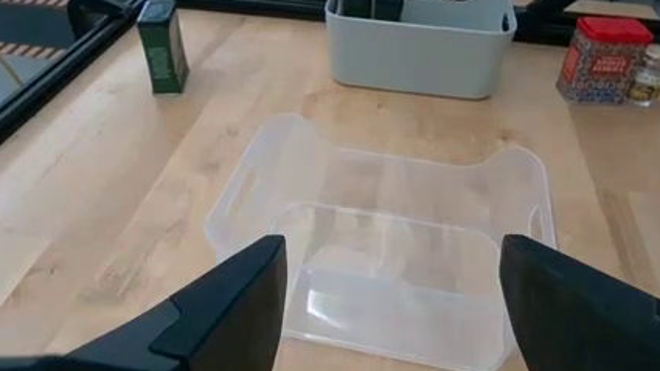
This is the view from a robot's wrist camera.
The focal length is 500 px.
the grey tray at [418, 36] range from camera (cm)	49
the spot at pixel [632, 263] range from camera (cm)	37
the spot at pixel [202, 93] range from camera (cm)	54
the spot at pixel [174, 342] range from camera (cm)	6
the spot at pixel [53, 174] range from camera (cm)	44
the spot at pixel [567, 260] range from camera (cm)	9
